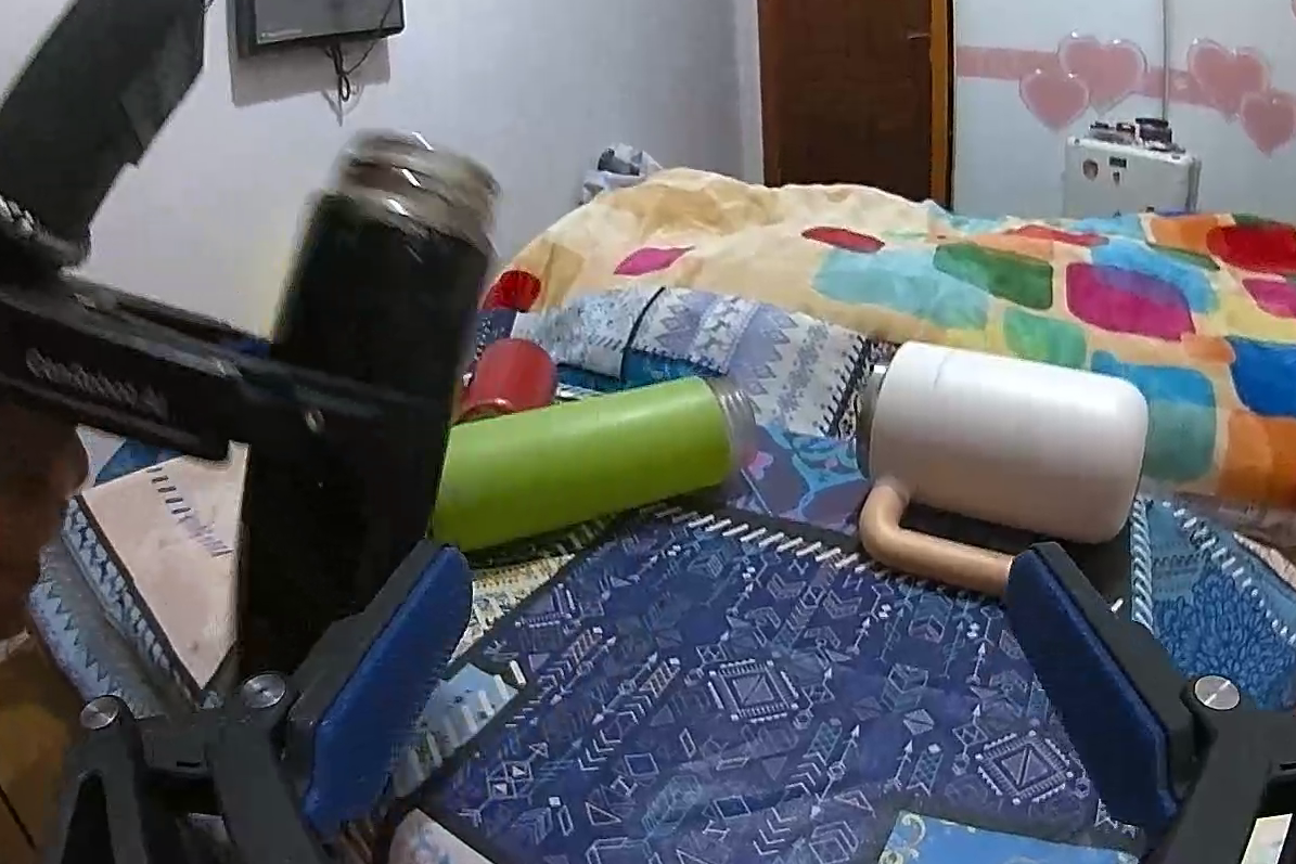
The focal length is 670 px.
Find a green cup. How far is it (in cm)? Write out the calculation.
Location: (582, 459)
Opposite edges: (577, 395), (603, 521)
Span in the image = sqrt((603 - 577)^2 + (521 - 395)^2) = 129 px
Physical span ≈ 6.6 cm
Depth = focal length * physical span / span in the image = 670 * 6.6 / 129 = 34.3 cm
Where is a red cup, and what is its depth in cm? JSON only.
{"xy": [512, 377], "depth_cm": 39.5}
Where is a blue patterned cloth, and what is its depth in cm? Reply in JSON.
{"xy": [756, 713], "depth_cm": 22.8}
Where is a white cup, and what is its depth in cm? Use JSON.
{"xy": [1005, 437], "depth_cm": 28.8}
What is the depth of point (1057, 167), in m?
1.892
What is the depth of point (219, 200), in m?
1.006
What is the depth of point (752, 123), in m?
2.962
